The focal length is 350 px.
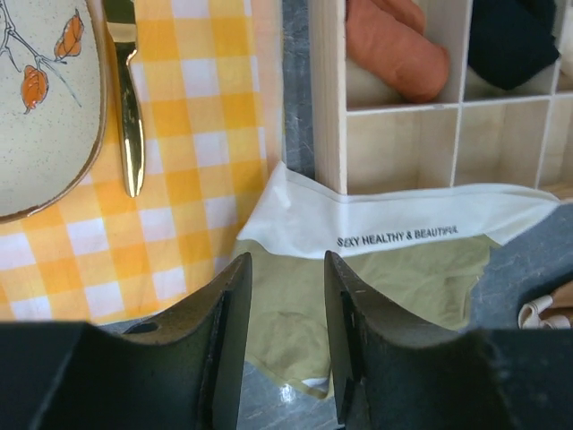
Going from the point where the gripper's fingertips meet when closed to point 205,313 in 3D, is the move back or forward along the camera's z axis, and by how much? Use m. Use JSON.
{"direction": "back", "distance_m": 0.064}

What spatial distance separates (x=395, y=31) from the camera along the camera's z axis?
255 mm

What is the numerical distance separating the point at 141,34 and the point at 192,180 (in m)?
0.106

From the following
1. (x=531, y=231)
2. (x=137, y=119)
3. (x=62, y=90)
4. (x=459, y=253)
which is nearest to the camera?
(x=62, y=90)

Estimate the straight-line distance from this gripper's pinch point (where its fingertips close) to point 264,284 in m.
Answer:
0.179

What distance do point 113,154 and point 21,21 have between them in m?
0.090

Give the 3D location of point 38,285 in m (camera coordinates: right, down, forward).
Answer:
(-0.189, 0.051, 0.259)

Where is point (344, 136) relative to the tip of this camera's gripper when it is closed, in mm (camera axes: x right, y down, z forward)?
(41, -78, 113)

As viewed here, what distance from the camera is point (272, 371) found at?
368 mm

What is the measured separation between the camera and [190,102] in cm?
25.9

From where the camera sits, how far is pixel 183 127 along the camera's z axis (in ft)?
0.862

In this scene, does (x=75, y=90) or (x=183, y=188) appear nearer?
(x=75, y=90)

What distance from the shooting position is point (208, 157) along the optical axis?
0.275 meters

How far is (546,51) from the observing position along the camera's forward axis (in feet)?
0.959

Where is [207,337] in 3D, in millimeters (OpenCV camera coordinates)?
(-18, 25, 73)

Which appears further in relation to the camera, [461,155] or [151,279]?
[461,155]

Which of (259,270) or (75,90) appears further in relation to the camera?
(259,270)

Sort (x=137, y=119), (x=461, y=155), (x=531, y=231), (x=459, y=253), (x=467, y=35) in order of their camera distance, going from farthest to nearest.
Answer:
1. (x=531, y=231)
2. (x=459, y=253)
3. (x=461, y=155)
4. (x=467, y=35)
5. (x=137, y=119)

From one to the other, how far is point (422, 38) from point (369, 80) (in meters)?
0.051

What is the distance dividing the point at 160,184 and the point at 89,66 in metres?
0.090

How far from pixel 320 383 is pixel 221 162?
0.276 meters

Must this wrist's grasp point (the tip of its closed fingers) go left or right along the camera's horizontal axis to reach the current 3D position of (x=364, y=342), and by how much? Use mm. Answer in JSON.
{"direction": "right", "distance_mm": 17}

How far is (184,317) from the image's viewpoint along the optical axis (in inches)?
3.21

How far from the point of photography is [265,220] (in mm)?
283

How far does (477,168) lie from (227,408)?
37.6cm

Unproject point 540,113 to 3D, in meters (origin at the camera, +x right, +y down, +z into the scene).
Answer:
(0.240, -0.100, 0.334)

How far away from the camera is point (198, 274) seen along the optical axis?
0.982ft
